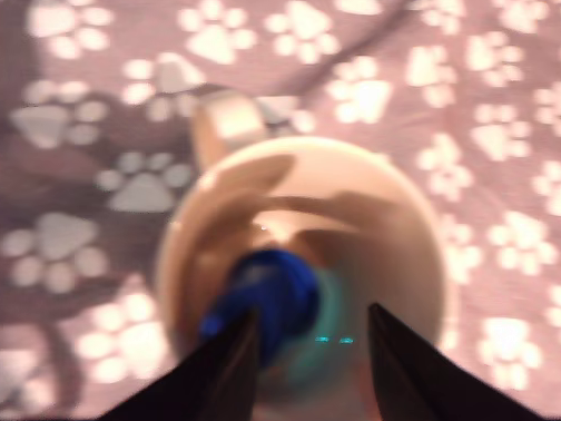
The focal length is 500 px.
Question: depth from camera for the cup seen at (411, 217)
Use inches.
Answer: 5.8 in

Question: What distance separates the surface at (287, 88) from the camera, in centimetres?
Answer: 23.0 cm

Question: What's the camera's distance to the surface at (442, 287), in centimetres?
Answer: 14.1 cm

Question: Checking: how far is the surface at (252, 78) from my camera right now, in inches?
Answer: 9.0 in

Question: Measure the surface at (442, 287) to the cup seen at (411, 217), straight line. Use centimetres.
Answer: 2.2 cm

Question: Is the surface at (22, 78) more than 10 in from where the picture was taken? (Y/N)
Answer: N

